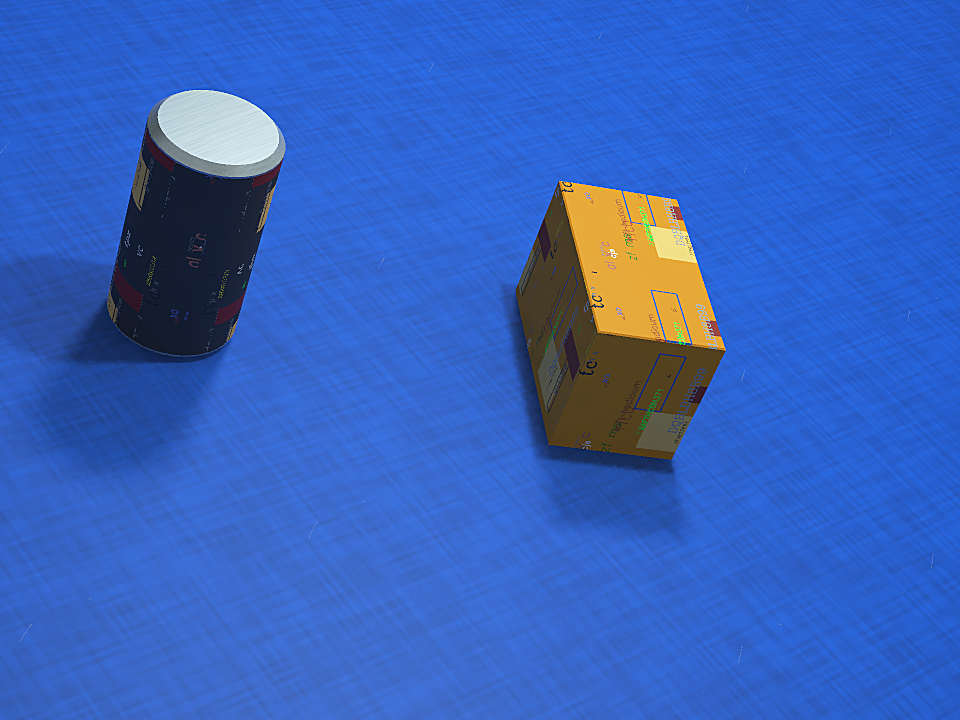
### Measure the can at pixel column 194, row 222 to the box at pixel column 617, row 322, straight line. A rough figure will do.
Approximately 0.21 metres

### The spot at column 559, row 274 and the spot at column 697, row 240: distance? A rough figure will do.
Approximately 0.19 metres

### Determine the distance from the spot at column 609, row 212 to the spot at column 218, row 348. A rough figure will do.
Approximately 0.22 metres

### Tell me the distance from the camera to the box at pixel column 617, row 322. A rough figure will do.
Approximately 0.97 metres

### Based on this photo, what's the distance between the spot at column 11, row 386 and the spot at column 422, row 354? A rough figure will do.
Approximately 0.22 metres

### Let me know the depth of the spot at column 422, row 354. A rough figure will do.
Approximately 1.04 metres

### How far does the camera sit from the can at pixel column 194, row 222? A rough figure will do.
Approximately 0.92 metres

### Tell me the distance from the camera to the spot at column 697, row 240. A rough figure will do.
Approximately 1.19 metres

